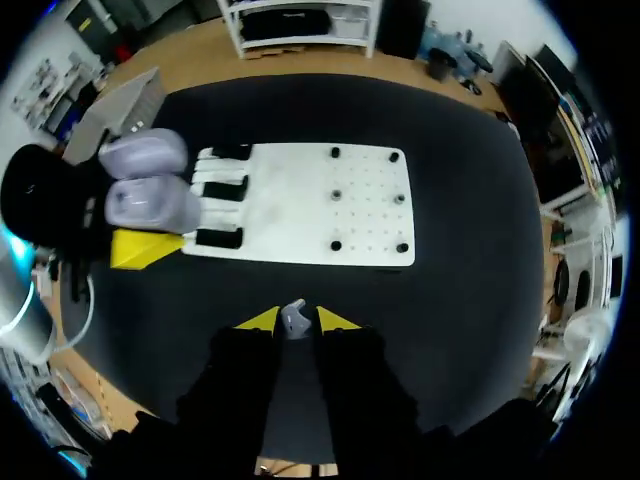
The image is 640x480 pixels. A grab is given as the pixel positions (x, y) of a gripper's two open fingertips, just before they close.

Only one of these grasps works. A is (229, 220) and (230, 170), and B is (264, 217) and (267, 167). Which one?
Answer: A

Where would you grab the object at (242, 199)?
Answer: [[227, 209], [232, 179]]

